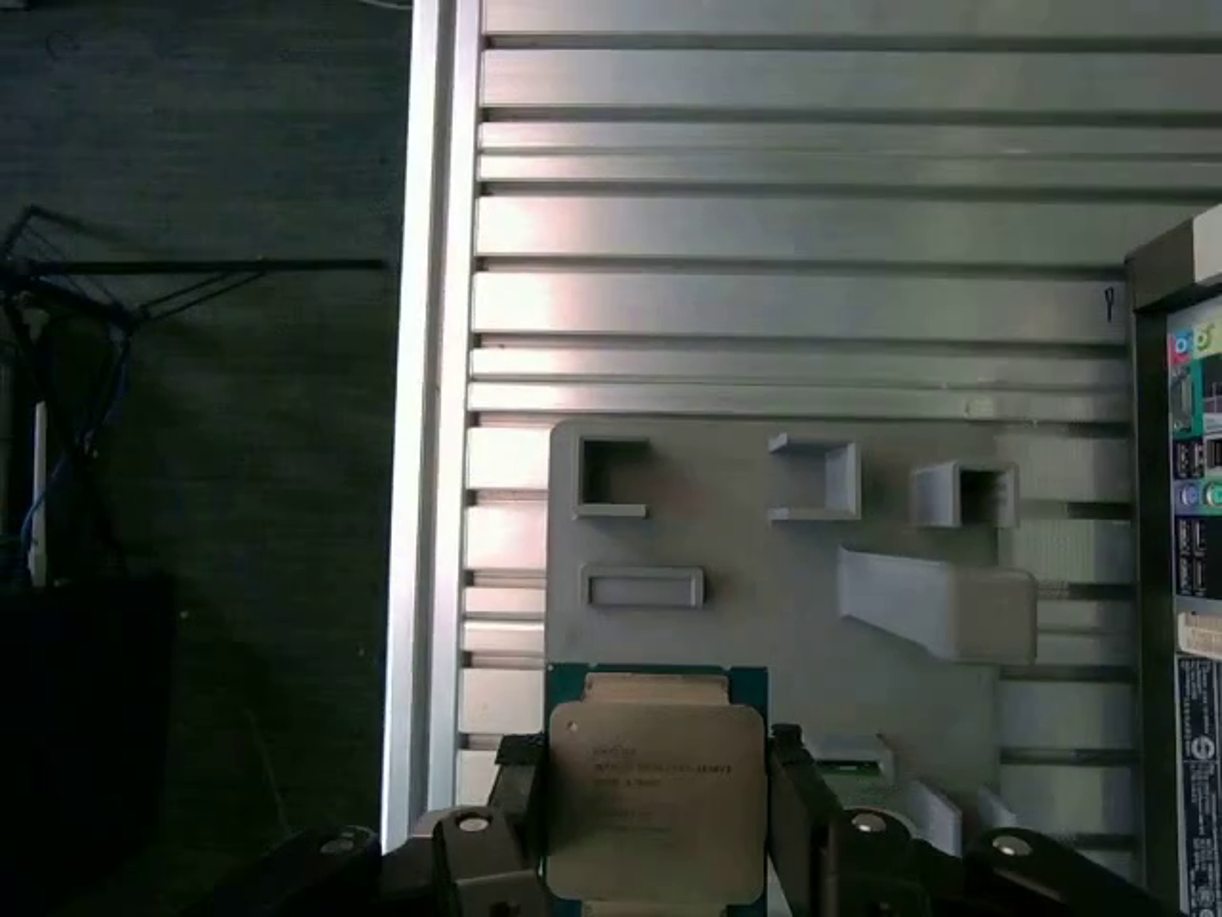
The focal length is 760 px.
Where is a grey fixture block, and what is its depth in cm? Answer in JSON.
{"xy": [965, 612], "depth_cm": 22.6}
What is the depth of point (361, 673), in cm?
121.0
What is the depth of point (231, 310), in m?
1.268
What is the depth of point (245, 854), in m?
1.199
